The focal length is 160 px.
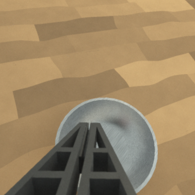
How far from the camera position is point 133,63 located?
27.3 cm

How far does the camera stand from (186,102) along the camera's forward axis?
0.240 m

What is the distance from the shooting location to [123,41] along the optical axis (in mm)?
301

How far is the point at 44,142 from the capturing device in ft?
0.619

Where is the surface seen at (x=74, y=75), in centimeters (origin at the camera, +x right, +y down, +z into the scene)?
(-3.4, -3.3, 24.5)

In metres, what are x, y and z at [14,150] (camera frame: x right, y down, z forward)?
(-0.089, 0.057, 0.181)

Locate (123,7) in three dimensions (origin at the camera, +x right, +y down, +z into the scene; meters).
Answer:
(0.059, -0.205, 0.366)

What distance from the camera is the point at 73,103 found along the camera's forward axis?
0.219 meters

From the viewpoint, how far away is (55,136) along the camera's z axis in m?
0.193

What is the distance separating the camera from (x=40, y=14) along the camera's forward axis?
31.7 cm

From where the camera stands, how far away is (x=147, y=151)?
17.4 centimetres

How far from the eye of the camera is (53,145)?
0.617 ft
